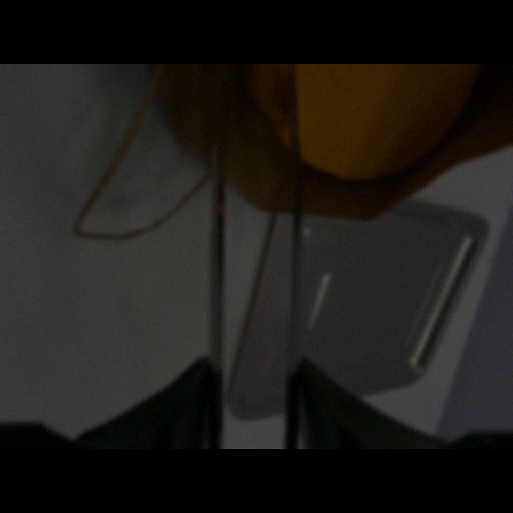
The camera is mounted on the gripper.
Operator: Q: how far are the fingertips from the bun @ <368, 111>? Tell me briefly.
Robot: Estimated at 14.6 cm.
